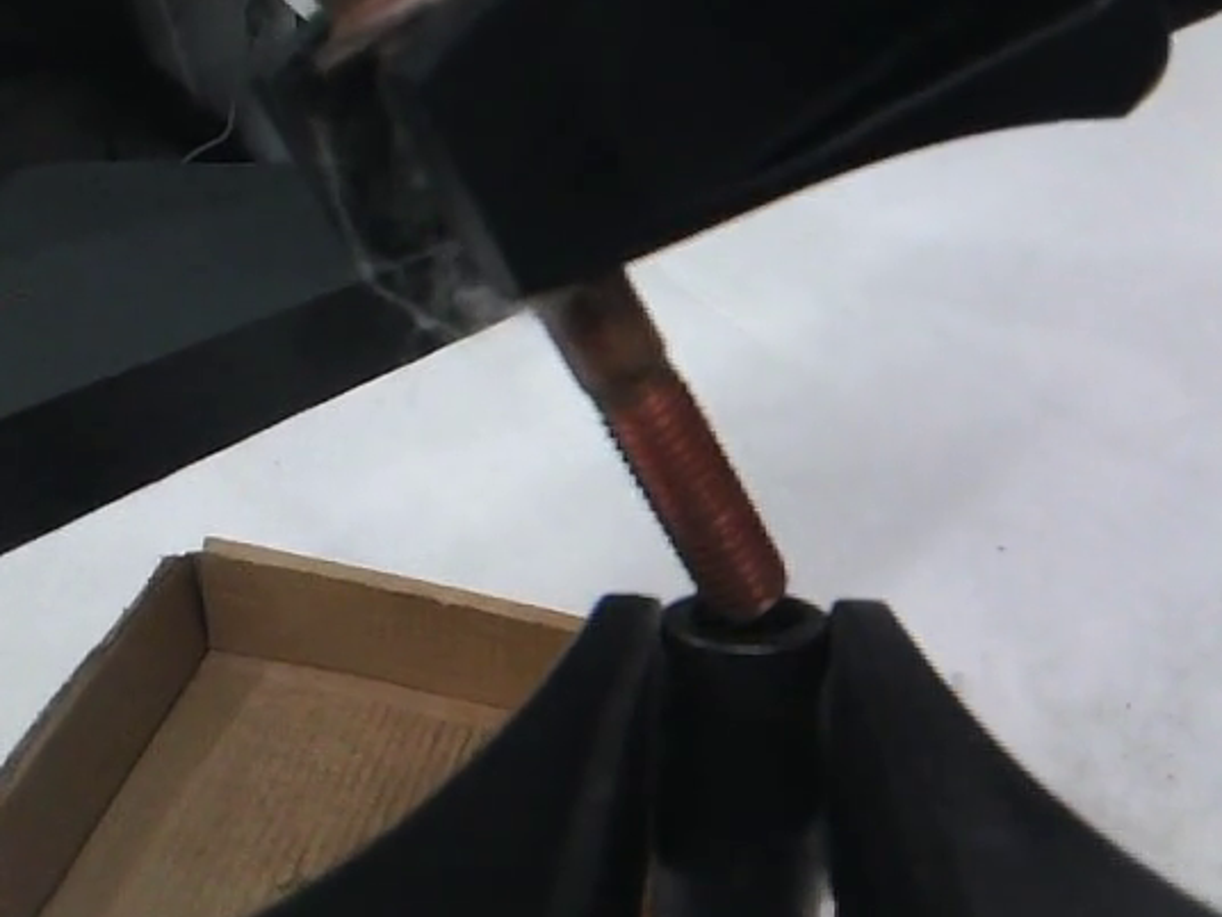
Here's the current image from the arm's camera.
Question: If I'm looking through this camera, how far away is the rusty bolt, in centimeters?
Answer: about 10.2 centimeters

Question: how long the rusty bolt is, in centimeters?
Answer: about 3.5 centimeters

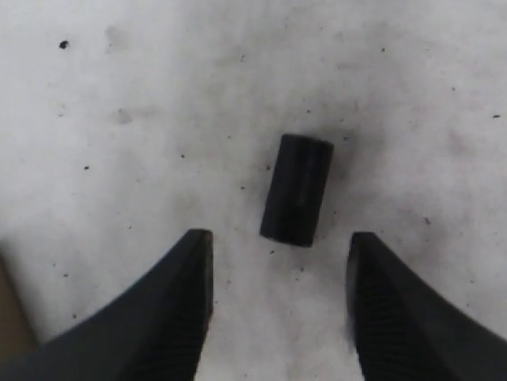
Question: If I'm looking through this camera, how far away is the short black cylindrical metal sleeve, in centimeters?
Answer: about 13.9 centimeters

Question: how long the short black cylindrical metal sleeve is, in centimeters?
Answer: about 3.4 centimeters

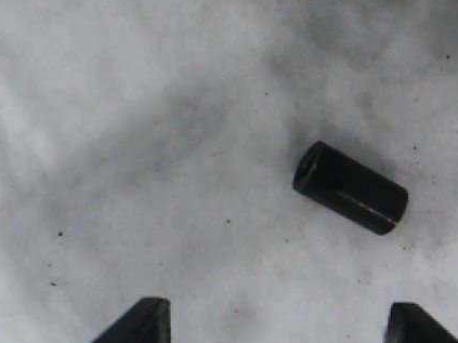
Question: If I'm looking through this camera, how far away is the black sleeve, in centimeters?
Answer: about 16.0 centimeters

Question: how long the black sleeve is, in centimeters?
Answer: about 3.5 centimeters

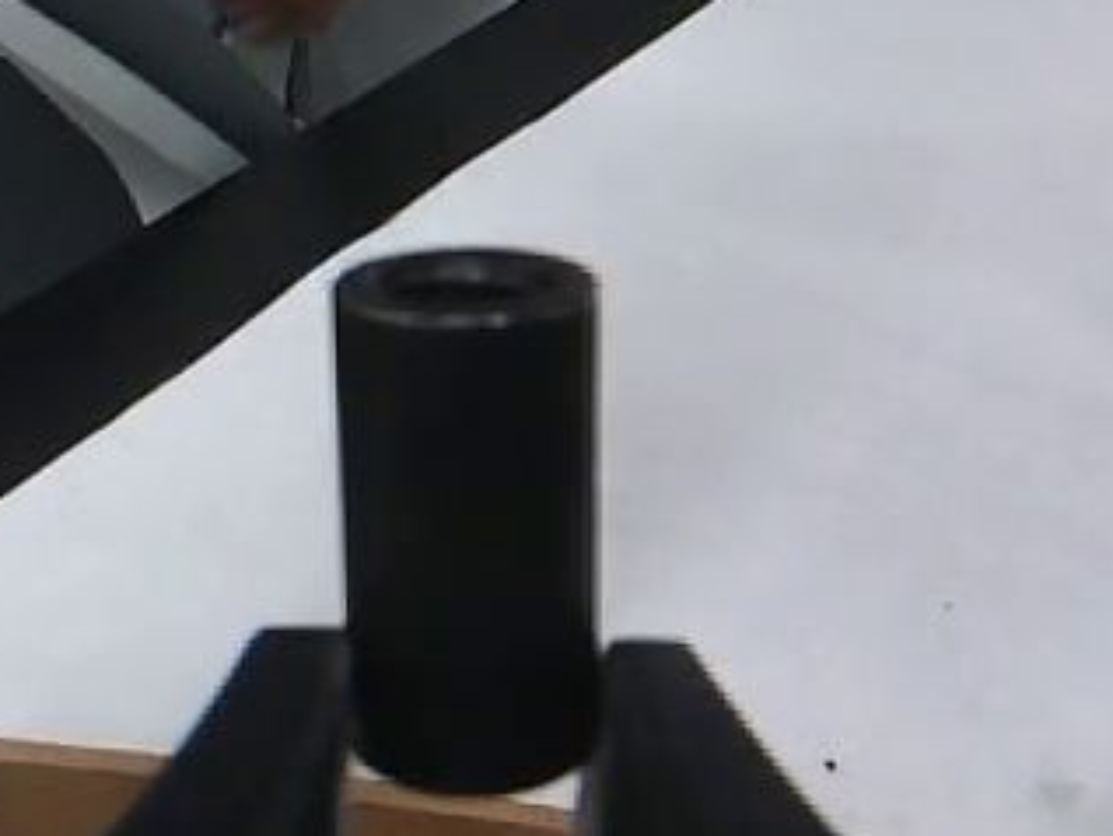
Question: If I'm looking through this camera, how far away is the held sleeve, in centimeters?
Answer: about 11.1 centimeters

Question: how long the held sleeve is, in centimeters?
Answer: about 3.7 centimeters

